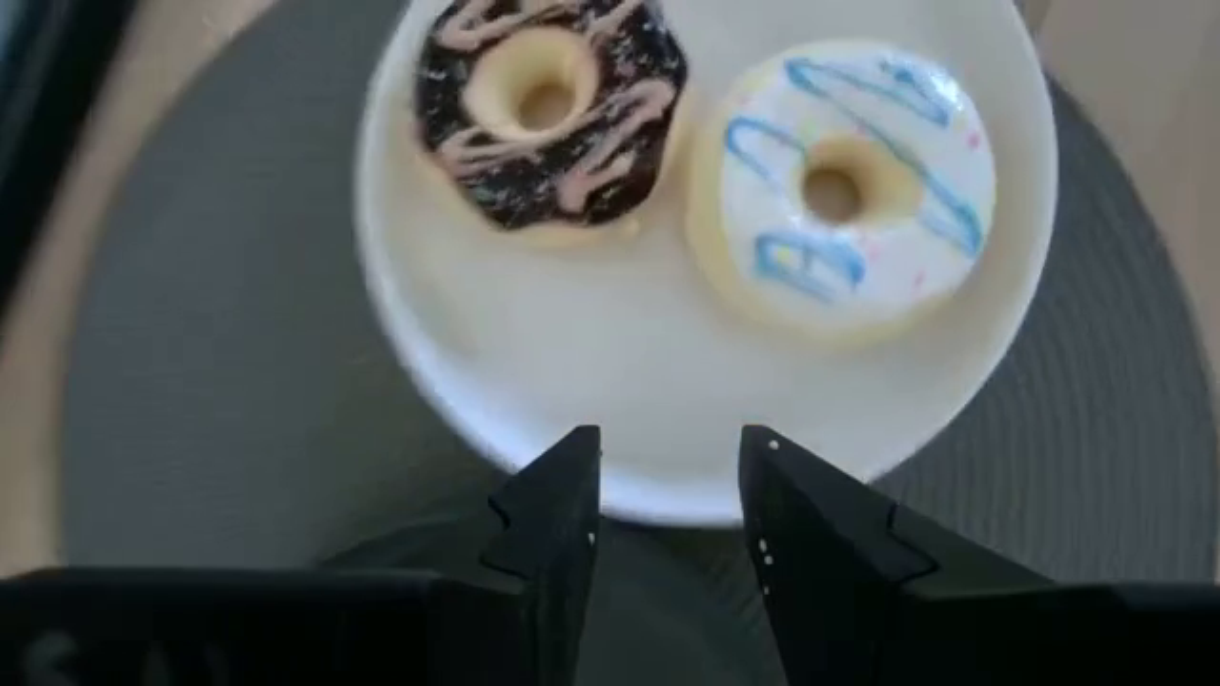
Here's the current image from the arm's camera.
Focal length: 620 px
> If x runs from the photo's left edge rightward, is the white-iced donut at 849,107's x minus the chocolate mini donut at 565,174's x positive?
yes
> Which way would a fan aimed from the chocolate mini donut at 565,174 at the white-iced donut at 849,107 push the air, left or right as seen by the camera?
right
